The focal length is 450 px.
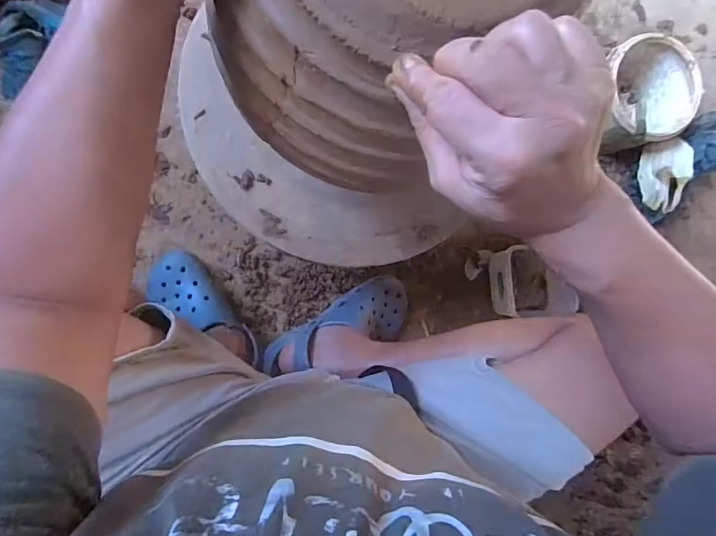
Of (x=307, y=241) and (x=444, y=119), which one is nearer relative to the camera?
(x=444, y=119)

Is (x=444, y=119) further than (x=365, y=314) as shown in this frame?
No

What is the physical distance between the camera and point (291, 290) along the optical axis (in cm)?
80.4

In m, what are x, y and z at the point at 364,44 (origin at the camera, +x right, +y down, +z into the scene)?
(0.003, -0.125, 0.254)

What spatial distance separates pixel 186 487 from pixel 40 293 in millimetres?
136

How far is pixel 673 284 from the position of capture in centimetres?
28.1

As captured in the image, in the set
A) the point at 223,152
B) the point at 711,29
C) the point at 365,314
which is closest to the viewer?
the point at 223,152

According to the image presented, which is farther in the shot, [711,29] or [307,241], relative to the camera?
[711,29]

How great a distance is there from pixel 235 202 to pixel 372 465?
348 mm

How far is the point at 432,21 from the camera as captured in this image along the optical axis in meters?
0.24

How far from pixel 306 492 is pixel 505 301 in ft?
2.08

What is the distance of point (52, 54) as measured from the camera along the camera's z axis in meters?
0.25

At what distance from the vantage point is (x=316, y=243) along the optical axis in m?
0.55

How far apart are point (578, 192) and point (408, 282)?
23.20 inches

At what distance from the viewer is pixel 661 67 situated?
0.84m

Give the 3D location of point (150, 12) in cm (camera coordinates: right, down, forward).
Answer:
(-11.9, -14.6, 25.8)

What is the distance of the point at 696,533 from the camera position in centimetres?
26.9

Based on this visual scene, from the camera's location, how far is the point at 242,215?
1.764 feet

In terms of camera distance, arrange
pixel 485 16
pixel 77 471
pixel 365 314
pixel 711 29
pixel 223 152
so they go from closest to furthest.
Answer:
1. pixel 77 471
2. pixel 485 16
3. pixel 223 152
4. pixel 365 314
5. pixel 711 29

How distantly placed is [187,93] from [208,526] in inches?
18.33

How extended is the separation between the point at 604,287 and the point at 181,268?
628 mm

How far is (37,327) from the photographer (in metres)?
0.25

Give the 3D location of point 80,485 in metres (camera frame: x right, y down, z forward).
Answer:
(-0.131, 0.103, 0.214)
